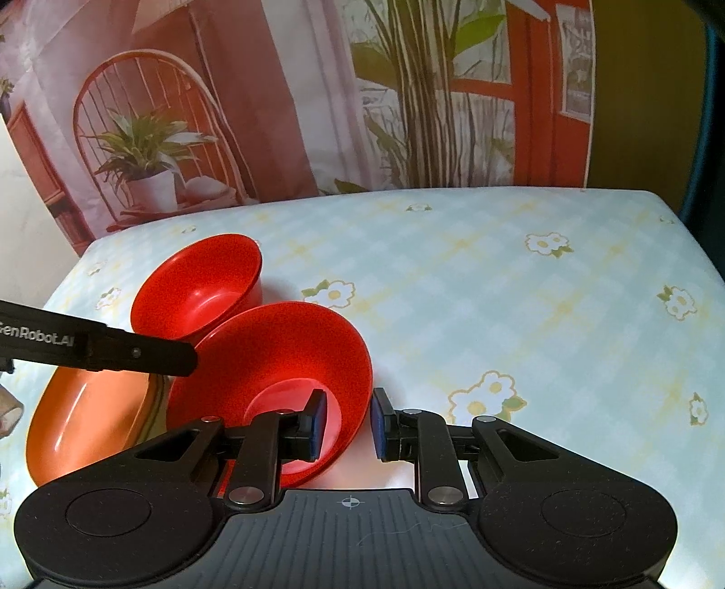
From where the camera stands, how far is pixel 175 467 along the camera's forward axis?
0.199 ft

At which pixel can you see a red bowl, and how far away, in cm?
(281,358), 19.6 cm

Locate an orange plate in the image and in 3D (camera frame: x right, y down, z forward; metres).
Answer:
(86, 422), at (-0.226, 0.091, 0.217)

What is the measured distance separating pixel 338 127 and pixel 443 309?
12.20 inches

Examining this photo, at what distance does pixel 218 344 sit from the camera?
18.5 cm

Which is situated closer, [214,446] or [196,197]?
[214,446]

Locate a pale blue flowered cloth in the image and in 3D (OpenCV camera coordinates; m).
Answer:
(499, 281), at (0.119, -0.028, 0.249)

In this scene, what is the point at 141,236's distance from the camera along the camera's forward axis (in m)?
0.473

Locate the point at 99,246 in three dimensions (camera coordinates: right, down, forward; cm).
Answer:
(-48.0, -13.6, 51.5)

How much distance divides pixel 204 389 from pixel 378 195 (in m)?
0.308

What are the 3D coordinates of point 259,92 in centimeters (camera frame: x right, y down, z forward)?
(-12.4, -31.1, 38.3)

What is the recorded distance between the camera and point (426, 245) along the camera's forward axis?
29.8 centimetres

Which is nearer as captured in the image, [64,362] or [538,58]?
[64,362]

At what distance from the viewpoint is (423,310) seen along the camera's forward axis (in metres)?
0.246

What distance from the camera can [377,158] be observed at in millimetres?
430

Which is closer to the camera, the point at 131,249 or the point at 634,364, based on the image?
the point at 634,364

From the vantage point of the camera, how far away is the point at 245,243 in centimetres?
26.8

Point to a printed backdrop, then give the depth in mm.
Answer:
[317,91], 370 mm

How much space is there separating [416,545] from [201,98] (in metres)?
0.555

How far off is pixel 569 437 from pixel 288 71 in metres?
0.482

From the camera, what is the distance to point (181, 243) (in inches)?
16.14
